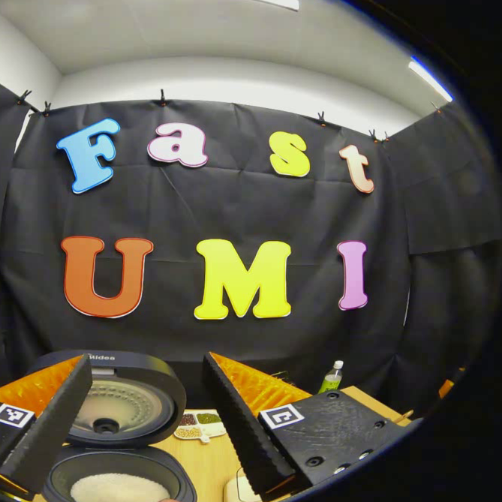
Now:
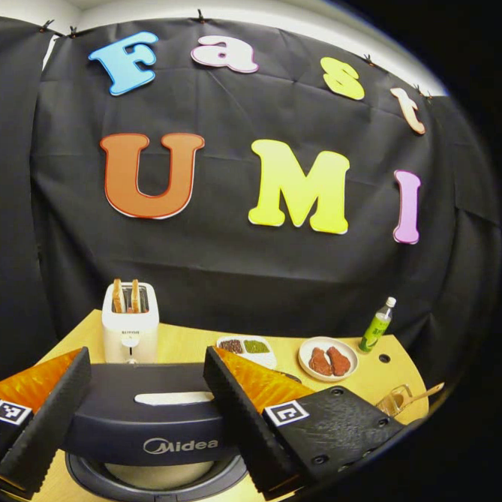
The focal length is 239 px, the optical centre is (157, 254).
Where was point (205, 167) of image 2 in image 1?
[154, 270]
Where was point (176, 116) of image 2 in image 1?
[129, 219]
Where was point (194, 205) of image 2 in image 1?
[144, 306]
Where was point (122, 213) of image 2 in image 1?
[80, 312]
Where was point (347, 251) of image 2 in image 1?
[292, 330]
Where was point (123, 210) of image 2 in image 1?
[80, 309]
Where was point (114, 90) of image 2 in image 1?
[76, 187]
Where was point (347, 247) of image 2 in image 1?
[292, 326]
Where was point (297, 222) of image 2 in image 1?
[240, 313]
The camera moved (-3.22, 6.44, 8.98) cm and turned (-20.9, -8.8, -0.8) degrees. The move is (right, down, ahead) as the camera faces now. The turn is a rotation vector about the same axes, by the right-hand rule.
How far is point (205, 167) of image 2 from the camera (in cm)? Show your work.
Same point in image 1: (154, 270)
Lens distortion: too large to triangulate
Depth by eye ≈ 62.8 cm
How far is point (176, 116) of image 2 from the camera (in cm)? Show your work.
Same point in image 1: (129, 219)
Lens distortion: too large to triangulate
Depth by eye ≈ 59.8 cm
